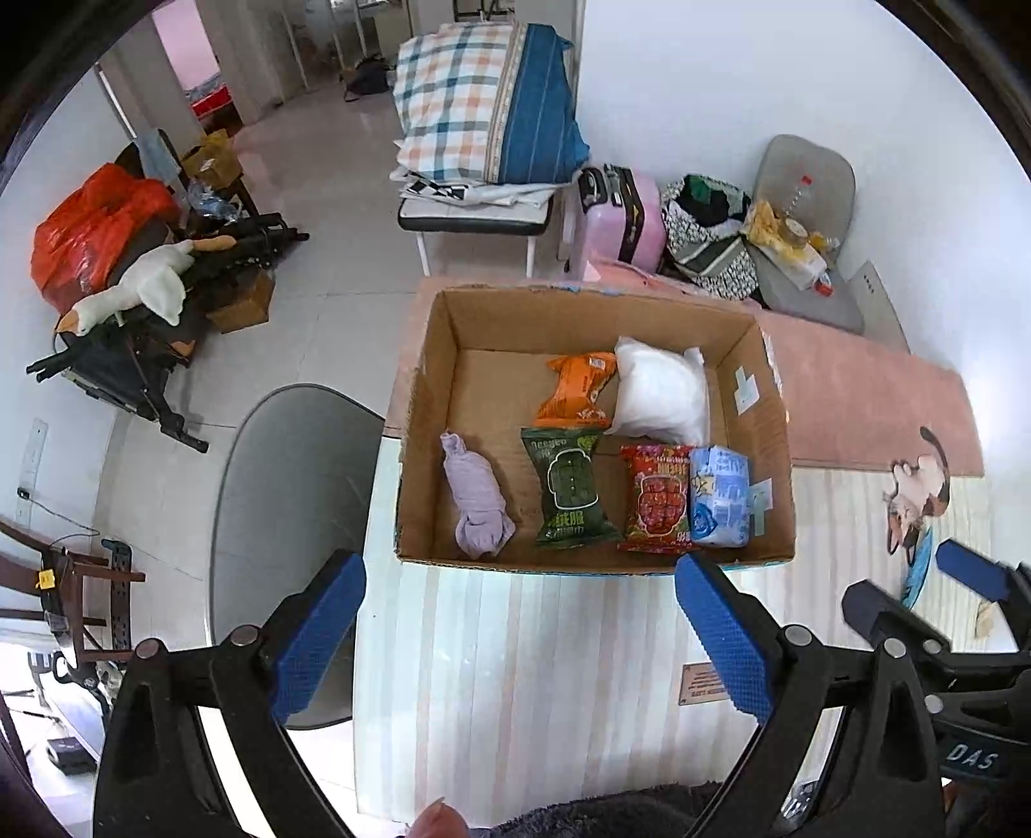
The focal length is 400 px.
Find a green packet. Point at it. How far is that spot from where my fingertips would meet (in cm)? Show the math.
Where the fingertips would meet: pixel (516, 541), depth: about 13.1 cm
Green packet: pixel (560, 452), depth: about 37.3 cm
Forward = object depth - fingertip depth = 37.3 - 13.1 = 24.2 cm
Right of the fingertips: about 4.0 cm
Down from the fingertips: about -2.1 cm
Distance = sqrt(forward^2 + right^2 + down^2) = sqrt(24.2^2 + 4.0^2 + (-2.1)^2) = 24.6 cm
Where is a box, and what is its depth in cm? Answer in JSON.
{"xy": [249, 309], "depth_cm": 129.6}
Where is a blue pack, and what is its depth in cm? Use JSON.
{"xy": [721, 516], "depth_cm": 34.1}
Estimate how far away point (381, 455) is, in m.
0.418
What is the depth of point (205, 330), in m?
1.368
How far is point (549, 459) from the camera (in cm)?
37.0
